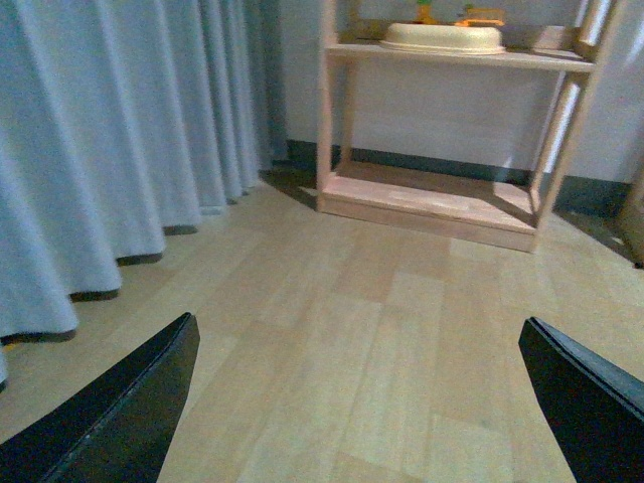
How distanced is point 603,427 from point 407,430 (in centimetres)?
60.7

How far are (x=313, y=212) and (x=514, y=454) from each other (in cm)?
82.9

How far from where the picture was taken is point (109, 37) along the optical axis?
73.2 cm

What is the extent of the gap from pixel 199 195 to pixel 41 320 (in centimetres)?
52.5

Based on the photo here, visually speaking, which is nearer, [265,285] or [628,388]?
[628,388]

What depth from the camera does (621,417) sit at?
0.072 meters

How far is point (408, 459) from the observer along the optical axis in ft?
1.917

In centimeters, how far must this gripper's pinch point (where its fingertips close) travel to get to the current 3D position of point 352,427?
58.7

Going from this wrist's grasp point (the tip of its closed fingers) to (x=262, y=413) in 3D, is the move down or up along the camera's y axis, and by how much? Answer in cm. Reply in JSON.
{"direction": "down", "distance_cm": 24.5}

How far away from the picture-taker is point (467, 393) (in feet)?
2.245

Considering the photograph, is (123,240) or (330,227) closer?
(123,240)

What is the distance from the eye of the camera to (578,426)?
0.269ft

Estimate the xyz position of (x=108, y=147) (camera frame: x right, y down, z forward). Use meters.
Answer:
(-0.438, -0.205, 0.818)

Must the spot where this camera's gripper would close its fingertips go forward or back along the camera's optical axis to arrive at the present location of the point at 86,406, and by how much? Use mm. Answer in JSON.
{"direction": "back", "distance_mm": 34}

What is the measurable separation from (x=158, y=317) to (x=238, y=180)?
564 millimetres

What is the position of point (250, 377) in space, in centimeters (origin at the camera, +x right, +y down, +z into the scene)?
(-12.6, 22.9, 70.3)

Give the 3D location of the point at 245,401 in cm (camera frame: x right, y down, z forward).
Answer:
(-12.6, 25.5, 66.0)

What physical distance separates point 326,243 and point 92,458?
103.1cm

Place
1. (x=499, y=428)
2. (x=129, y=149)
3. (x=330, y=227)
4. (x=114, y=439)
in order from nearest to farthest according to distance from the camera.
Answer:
(x=114, y=439)
(x=499, y=428)
(x=129, y=149)
(x=330, y=227)

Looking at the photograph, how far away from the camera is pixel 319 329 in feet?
2.663

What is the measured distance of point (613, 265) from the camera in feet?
3.410

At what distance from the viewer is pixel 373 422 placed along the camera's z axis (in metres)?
0.634

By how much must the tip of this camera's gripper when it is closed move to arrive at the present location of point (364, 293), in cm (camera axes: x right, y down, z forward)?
(8.9, 8.3, 80.9)

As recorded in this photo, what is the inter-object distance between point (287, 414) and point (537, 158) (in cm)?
107.1

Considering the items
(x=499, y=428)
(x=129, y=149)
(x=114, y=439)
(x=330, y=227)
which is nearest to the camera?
(x=114, y=439)

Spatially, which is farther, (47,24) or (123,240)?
(123,240)

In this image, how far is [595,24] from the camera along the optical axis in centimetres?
97.6
